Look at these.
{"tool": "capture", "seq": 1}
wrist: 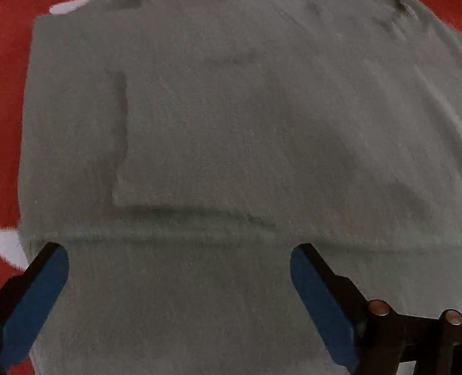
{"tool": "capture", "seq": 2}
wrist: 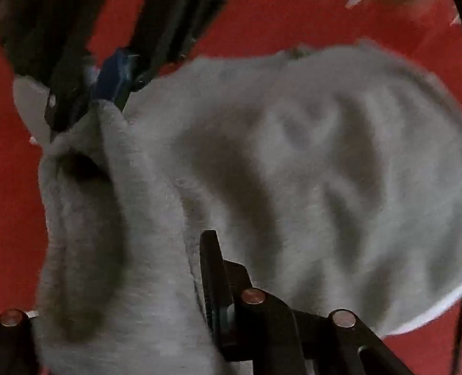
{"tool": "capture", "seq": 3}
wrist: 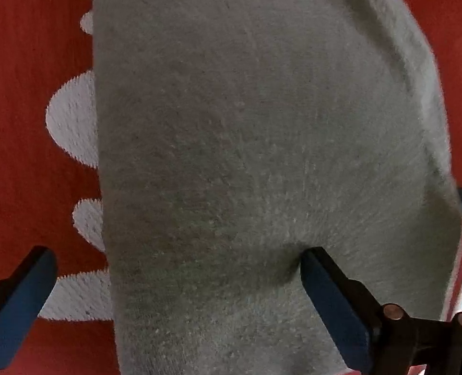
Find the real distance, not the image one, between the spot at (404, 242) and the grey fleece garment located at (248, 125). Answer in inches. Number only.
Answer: 4.6
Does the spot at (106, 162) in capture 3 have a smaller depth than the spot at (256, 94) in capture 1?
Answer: Yes
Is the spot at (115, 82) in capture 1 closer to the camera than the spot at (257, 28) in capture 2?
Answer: Yes
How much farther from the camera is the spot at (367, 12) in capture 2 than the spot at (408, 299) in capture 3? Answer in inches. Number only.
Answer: 6.3
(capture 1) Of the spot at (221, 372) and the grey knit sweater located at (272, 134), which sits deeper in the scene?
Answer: grey knit sweater located at (272, 134)
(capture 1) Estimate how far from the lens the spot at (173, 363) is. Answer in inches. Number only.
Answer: 5.2
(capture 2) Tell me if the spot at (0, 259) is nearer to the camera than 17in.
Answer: Yes
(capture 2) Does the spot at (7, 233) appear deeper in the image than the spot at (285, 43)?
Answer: No
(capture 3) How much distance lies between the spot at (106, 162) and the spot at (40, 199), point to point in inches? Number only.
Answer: 2.0
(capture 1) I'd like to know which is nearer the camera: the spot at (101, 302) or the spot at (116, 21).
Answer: spot at (101, 302)
